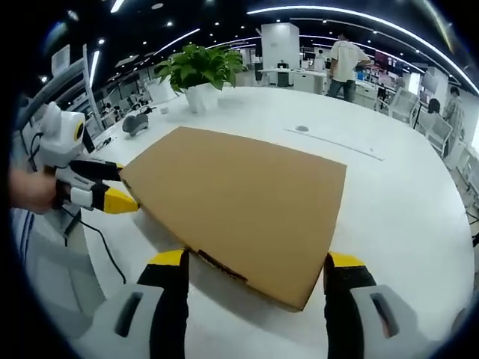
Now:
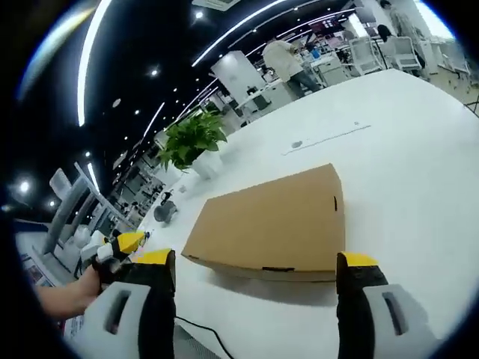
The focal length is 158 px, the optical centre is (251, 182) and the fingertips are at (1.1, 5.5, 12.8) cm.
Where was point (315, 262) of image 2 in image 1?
[275, 282]
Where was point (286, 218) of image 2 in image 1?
[267, 196]
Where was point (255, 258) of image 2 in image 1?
[197, 229]
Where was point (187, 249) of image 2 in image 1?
[125, 170]
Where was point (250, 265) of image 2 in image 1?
[184, 237]
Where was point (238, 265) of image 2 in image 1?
[169, 227]
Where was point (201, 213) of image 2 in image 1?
[165, 136]
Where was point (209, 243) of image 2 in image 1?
[151, 175]
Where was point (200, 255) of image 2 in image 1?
[134, 186]
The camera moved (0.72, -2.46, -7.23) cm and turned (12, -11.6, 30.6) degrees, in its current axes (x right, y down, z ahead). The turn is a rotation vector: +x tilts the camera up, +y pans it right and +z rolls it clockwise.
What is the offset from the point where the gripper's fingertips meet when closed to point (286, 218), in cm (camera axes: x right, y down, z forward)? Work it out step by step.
Match in image 1: (267, 196)
Lens distortion: small
With the camera's turn undone = (267, 196) rotated by (-12, 11.6, -30.6) degrees = (315, 210)
Disparity in x = 315 - 286 = 29 px
Pixels from centre = 315 - 251 = 64 px
Depth = (focal length × move right - pixels from centre × move ahead) / disparity = (158 × 0.72 - 64 × (-7.23)) / 29 = (113.76 - (-462.72)) / 29 = 576.48 / 29 = 19.9 cm
Right of the camera ≈ 4.6 cm
Down from the camera ≈ 4.7 cm
Offset = (right, down, depth) - fingertips = (4.6, 4.7, 19.9) - (1.1, 5.5, 12.8) = (3.5, -0.8, 7.1) cm
Between the fingers? no
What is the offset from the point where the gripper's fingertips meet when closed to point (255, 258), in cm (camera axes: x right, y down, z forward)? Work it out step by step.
Match in image 1: (197, 229)
Lens distortion: too large to triangulate
Depth ≈ 17.9 cm
Right of the camera ≈ 0.5 cm
Down from the camera ≈ 9.4 cm
Offset = (right, down, depth) - fingertips = (0.5, 9.4, 17.9) - (1.1, 5.5, 12.8) = (-0.6, 3.9, 5.1) cm
Between the fingers? no
